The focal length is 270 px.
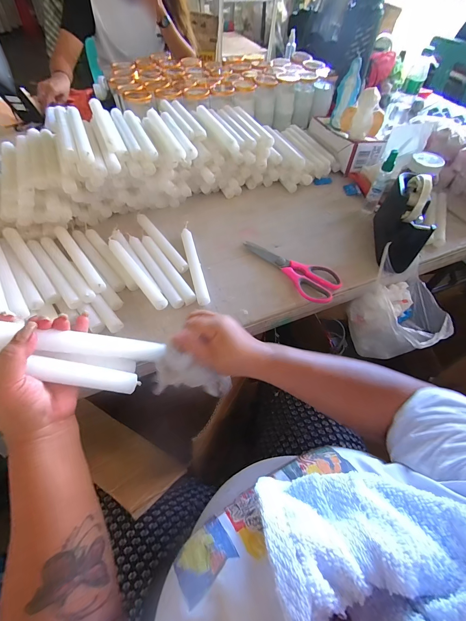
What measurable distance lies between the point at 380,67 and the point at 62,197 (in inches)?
52.98

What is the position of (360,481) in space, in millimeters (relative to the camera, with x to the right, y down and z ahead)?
(95, 128, 206)

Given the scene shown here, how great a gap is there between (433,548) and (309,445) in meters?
0.340

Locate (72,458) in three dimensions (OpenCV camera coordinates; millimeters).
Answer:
(-164, 151, 280)

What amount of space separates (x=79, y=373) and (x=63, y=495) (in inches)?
4.47

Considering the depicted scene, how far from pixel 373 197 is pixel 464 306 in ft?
2.100

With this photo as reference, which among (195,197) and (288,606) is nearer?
(288,606)

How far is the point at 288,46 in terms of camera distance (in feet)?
4.062

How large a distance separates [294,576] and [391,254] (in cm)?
51.8

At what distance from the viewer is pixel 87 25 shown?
1.156 m

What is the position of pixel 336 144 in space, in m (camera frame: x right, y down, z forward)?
(0.282, -0.449, 0.746)

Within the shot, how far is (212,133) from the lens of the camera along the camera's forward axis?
586 mm

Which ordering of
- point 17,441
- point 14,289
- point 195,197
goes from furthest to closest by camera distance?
point 195,197, point 14,289, point 17,441

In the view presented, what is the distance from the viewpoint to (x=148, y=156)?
1.637 feet

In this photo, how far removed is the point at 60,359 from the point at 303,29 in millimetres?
2260

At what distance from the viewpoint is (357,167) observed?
740 mm

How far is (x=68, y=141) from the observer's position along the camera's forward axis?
1.535 ft

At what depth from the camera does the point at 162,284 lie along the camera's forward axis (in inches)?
19.19

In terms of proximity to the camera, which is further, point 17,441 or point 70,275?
point 70,275

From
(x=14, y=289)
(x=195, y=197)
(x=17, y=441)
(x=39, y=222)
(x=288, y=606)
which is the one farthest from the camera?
(x=195, y=197)

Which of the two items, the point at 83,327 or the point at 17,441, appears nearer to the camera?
the point at 17,441

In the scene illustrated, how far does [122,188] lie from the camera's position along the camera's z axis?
0.542 meters

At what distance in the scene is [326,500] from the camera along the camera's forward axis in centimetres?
20.9
